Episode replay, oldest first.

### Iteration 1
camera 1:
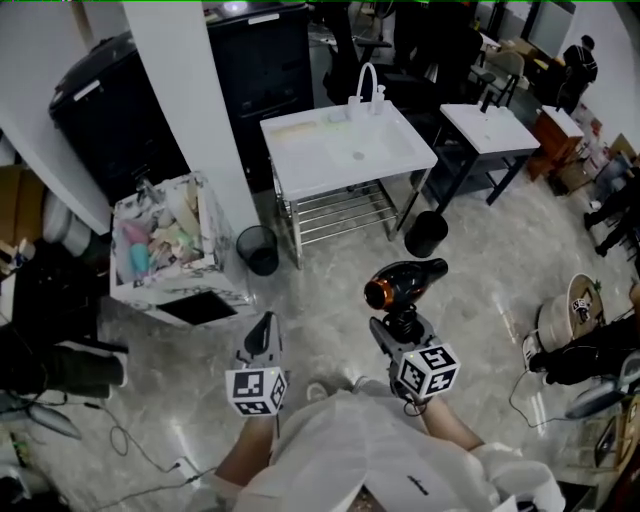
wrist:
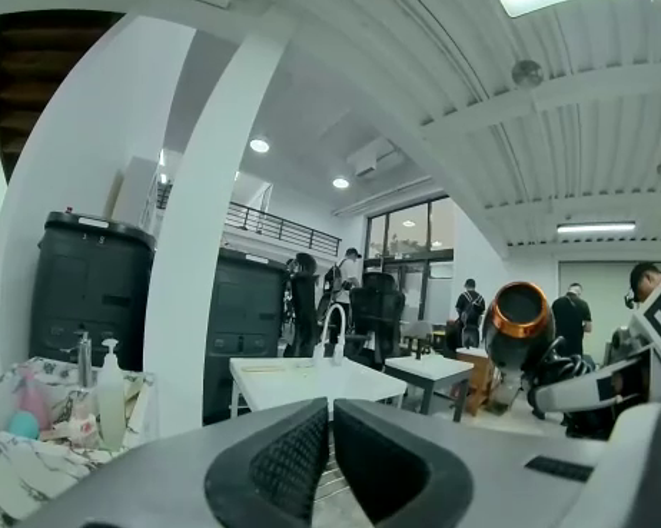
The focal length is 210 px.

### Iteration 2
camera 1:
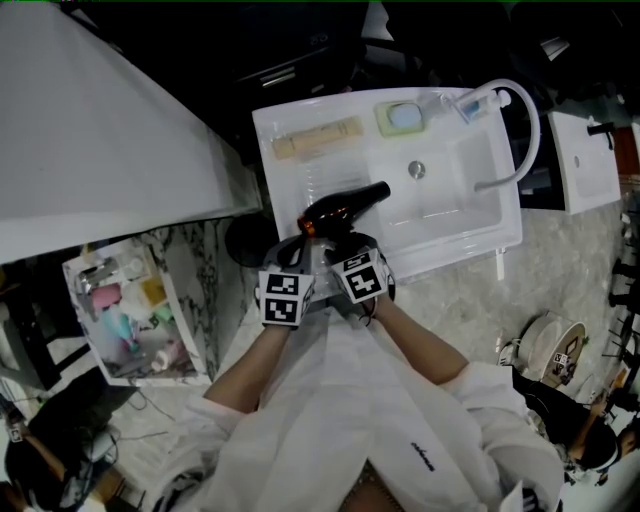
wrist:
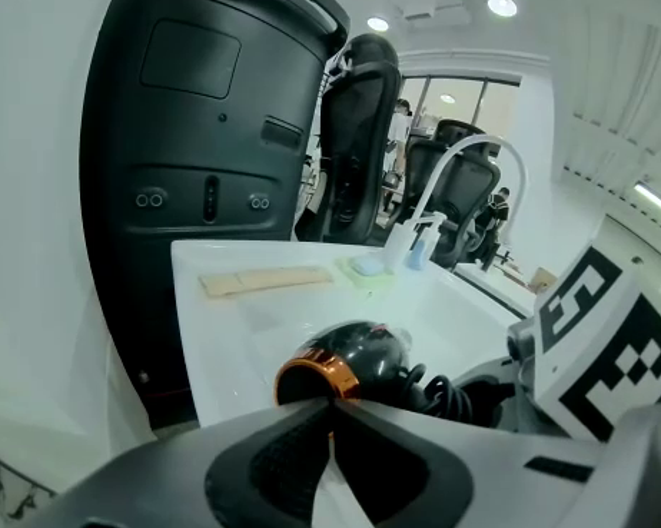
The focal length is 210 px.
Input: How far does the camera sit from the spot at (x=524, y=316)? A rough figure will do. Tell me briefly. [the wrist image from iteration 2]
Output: Around 2 ft.
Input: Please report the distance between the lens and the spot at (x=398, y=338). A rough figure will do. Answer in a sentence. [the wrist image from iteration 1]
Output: The depth is 6 ft.
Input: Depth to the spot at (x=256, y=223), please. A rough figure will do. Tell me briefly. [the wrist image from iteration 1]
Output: 22 ft from the camera.
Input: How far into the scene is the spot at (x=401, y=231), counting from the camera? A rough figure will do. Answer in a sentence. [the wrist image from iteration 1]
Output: Its depth is about 23 ft.
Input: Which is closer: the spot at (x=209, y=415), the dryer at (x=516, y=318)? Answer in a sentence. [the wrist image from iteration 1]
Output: The dryer at (x=516, y=318) is closer to the camera.
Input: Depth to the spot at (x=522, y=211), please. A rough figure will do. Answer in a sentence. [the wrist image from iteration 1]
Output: The spot at (x=522, y=211) sits about 9 ft away.
